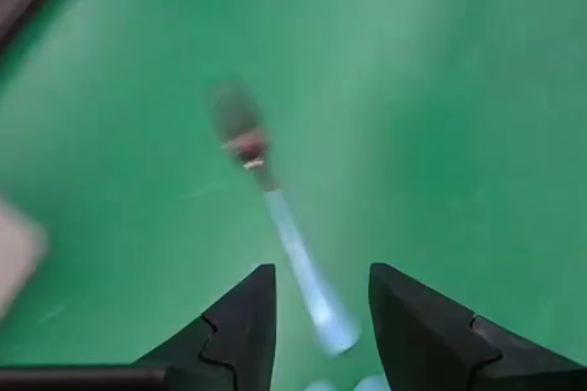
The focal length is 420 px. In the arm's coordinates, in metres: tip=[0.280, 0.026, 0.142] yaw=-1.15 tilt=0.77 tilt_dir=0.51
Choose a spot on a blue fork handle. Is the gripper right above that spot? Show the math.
Blue fork handle: at (336, 327)
Spot straight below the gripper: (325, 345)
Error right in the picture ≈ 0.008 m
Error up in the picture ≈ 0.010 m
Picture right, in the arm's axes = (cos(yaw), sin(yaw)) = (cos(-1.15), sin(-1.15)) = (0.408, -0.913)
Picture up, in the arm's axes = (-sin(yaw), cos(yaw)) = (0.913, 0.408)
Move = error right × picture right + error up × picture up = 0.008 × (0.408, -0.913) + 0.010 × (0.913, 0.408) = (0.012, -0.003) m
Target = tip + move = (0.280, 0.026) + (0.012, -0.003) = (0.292, 0.023) m
Distance to move = √(0.012² + (-0.003)²) = 0.012 m
Lined up (within 0.02 m)? 0.012 < 0.02, so yes
